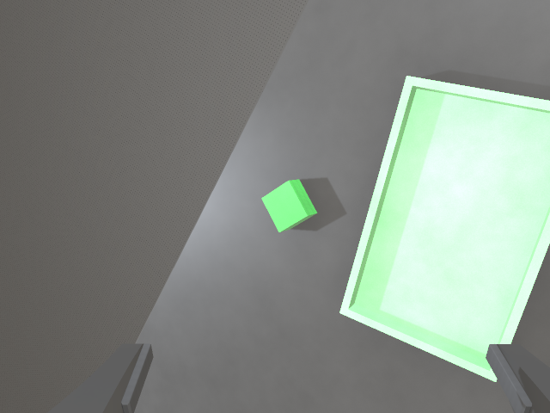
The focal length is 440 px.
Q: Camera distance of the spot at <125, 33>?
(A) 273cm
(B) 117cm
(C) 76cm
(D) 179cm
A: D
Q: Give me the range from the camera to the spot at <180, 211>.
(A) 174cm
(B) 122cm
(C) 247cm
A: A
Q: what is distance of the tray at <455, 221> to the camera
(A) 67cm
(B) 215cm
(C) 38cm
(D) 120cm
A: C
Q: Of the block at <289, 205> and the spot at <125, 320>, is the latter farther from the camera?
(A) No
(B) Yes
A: B
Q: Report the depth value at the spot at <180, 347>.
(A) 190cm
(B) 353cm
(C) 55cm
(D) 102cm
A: C
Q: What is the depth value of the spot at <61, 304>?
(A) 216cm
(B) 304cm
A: A
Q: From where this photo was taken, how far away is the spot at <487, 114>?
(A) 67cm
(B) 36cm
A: B
